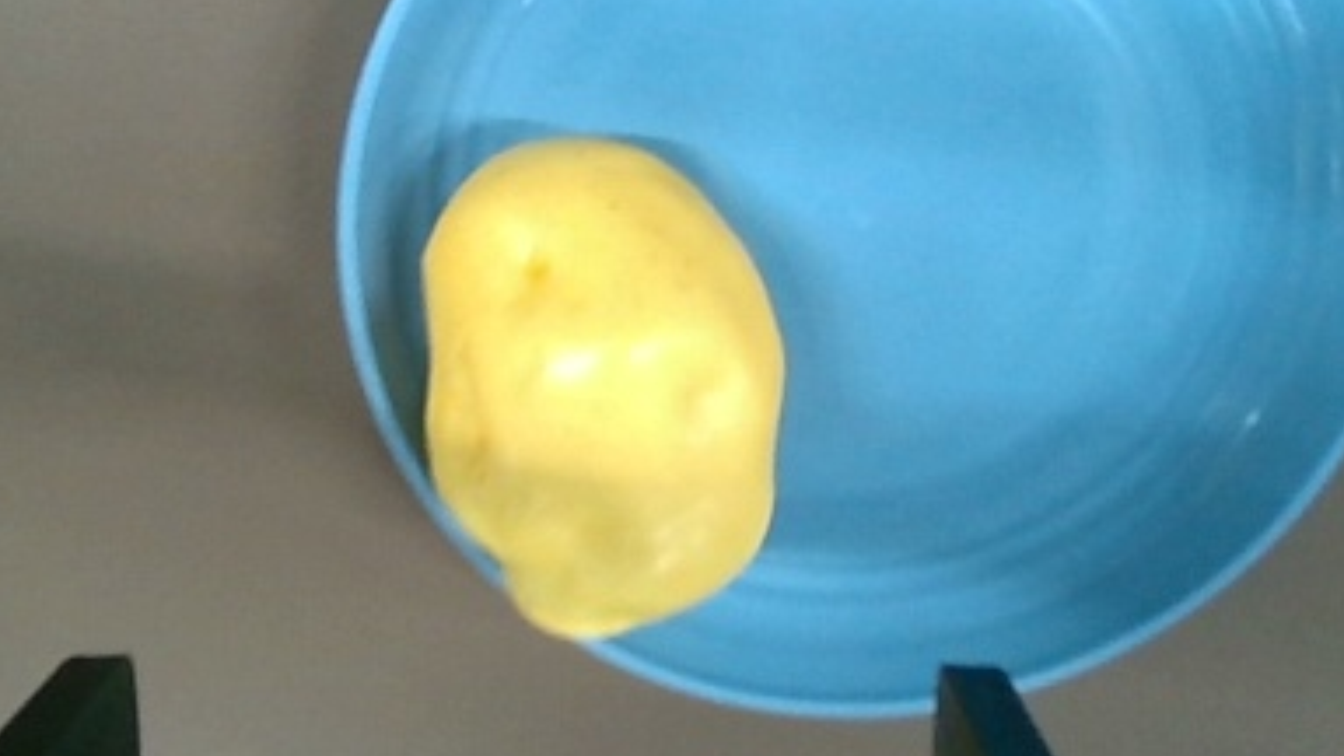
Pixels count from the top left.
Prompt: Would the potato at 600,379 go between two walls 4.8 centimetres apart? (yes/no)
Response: no

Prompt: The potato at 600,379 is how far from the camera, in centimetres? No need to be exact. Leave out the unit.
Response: 22

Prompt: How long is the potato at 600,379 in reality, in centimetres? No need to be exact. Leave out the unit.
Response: 9

